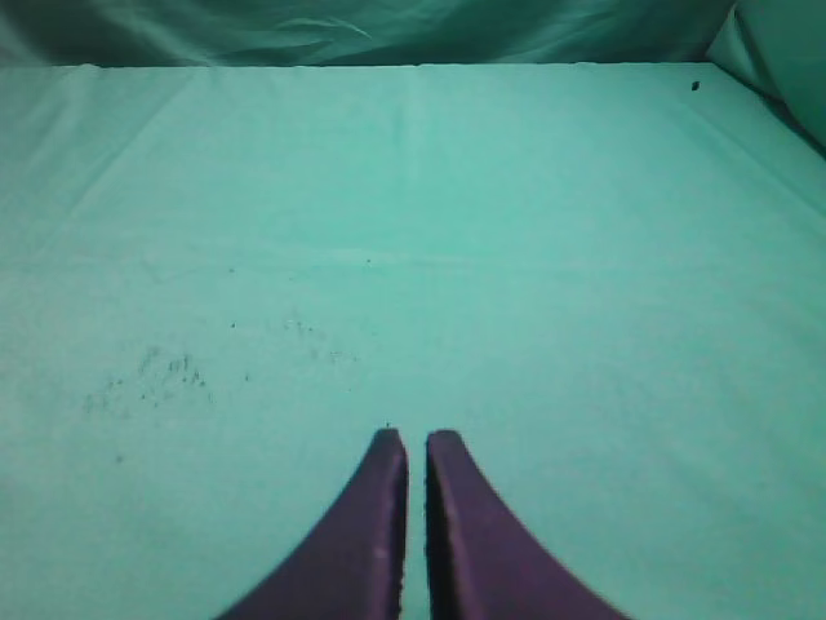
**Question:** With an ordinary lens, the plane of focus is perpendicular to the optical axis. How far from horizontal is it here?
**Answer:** ~49 deg.

